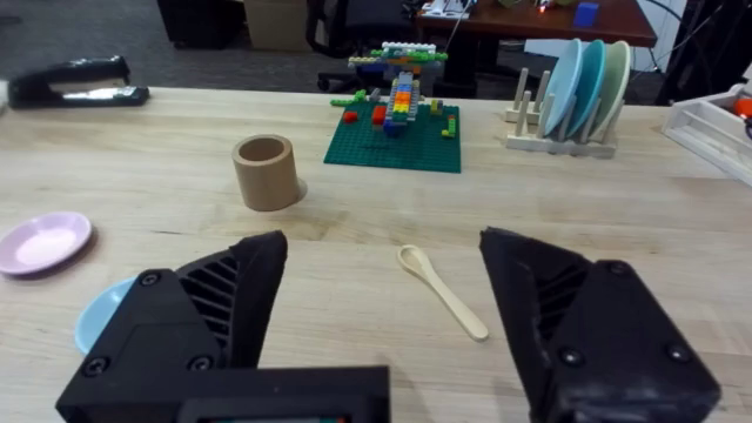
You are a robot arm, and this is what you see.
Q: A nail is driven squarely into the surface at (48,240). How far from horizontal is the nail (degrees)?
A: about 89 degrees
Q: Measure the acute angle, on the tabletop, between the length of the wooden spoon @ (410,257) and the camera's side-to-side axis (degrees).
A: about 60 degrees
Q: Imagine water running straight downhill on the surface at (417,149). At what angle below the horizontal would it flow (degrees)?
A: about 1 degree
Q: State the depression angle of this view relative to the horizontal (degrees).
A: about 41 degrees
